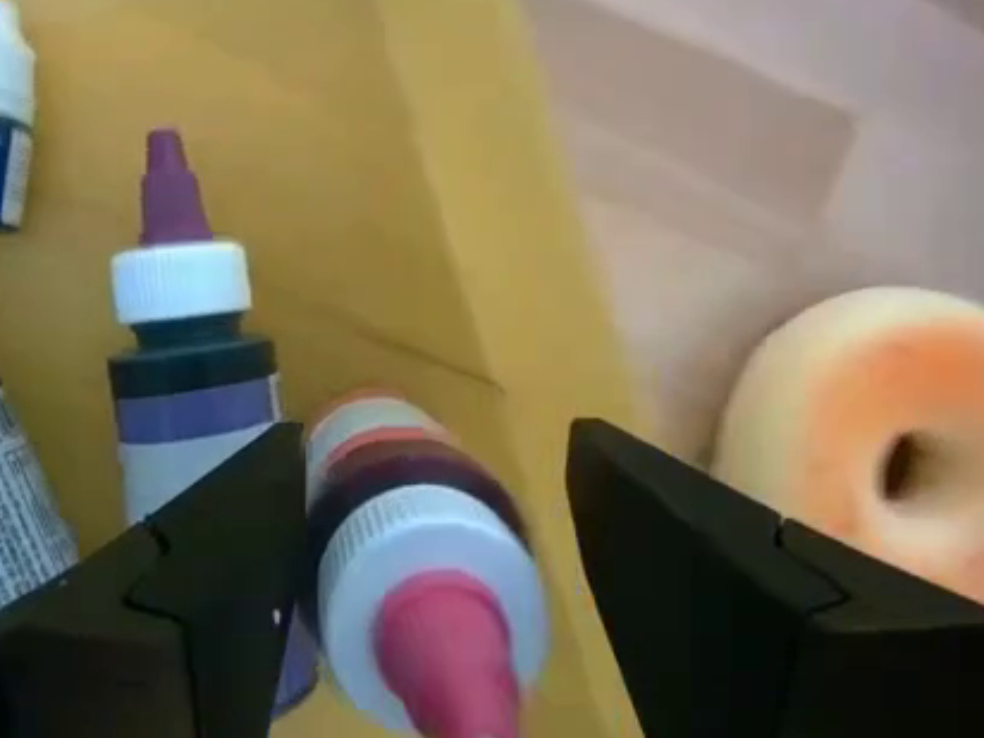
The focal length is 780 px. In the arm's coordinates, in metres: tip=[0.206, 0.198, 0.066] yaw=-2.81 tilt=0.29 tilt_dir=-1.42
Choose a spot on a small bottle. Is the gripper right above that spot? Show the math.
Small bottle: at (400, 502)
Spot straight below the gripper: (458, 471)
Gap right in the picture ≈ -0.010 m
Gap up in the picture ≈ 0.000 m
Picture right, in the arm's axes = (cos(yaw), sin(yaw)) = (cos(-2.81), sin(-2.81)) = (-0.946, -0.326)
Picture up, in the arm's axes = (-sin(yaw), cos(yaw)) = (0.326, -0.946)
Move = gap right × picture right + gap up × picture up = -0.010 × (-0.946, -0.326) + 0.000 × (0.326, -0.946) = (0.009, 0.003) m
Target = tip + move = (0.206, 0.198) + (0.009, 0.003) = (0.215, 0.201) m
Distance to move = √(0.009² + 0.003²) = 0.009 m
Lined up (within 0.02 m)? 0.009 < 0.02, so yes
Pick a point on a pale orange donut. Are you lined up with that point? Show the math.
Pale orange donut: at (899, 445)
Spot straight below the gripper: (458, 471)
Gap right in the picture ≈ 0.119 m
Gap up in the picture ≈ -0.013 m (measured in the arm's xy plane; from this camera angle, the point appears above the landing spot)
Picture right, in the arm's axes = (cos(yaw), sin(yaw)) = (cos(-2.81), sin(-2.81)) = (-0.946, -0.326)
Picture up, in the arm's axes = (-sin(yaw), cos(yaw)) = (0.326, -0.946)
Move = gap right × picture right + gap up × picture up = 0.119 × (-0.946, -0.326) + (-0.013) × (0.326, -0.946) = (-0.117, -0.026) m
Target = tip + move = (0.206, 0.198) + (-0.117, -0.026) = (0.089, 0.172) m
Distance to move = √((-0.117)² + (-0.026)²) = 0.120 m
Lined up (within 0.02 m)? 0.120 ≥ 0.02, so no
